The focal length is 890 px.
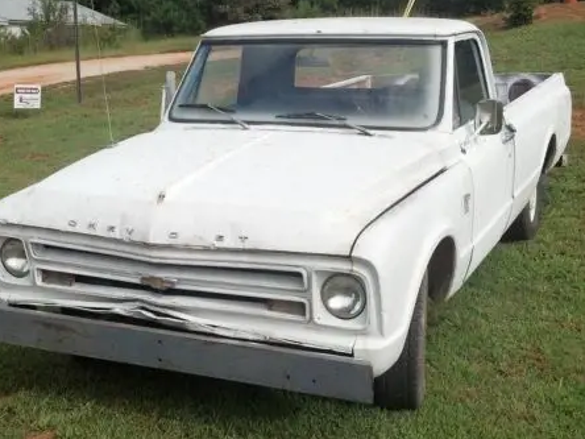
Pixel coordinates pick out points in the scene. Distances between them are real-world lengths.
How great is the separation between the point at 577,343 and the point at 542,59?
12888 mm

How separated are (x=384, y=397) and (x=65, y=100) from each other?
1605 cm

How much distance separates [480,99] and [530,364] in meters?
1.58

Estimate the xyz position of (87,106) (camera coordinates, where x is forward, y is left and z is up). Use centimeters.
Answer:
(1738, 397, 220)

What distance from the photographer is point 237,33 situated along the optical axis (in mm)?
5013

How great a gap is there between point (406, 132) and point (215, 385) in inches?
60.2

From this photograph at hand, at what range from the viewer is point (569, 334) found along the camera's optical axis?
15.0 ft

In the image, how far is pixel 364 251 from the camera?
10.3 feet

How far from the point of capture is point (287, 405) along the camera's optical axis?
3867 mm

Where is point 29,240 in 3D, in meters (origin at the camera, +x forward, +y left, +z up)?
(3.68, 1.08, -0.09)

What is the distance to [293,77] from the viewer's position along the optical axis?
4.79 meters

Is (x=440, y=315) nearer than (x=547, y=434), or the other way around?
(x=547, y=434)

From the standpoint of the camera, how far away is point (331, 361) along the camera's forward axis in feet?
10.3

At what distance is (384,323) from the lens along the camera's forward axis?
3.22 m

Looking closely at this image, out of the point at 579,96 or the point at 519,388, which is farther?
the point at 579,96

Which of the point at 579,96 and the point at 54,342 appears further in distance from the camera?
the point at 579,96

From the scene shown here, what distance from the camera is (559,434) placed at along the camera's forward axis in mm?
3545

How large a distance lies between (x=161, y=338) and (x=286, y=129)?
1.50 m

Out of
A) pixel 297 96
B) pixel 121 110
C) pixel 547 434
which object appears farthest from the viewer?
pixel 121 110

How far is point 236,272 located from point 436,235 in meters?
0.88

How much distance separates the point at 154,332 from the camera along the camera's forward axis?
134 inches

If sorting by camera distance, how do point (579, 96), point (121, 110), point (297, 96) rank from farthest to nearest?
point (121, 110), point (579, 96), point (297, 96)

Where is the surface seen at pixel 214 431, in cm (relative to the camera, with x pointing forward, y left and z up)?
(364, 32, -86)
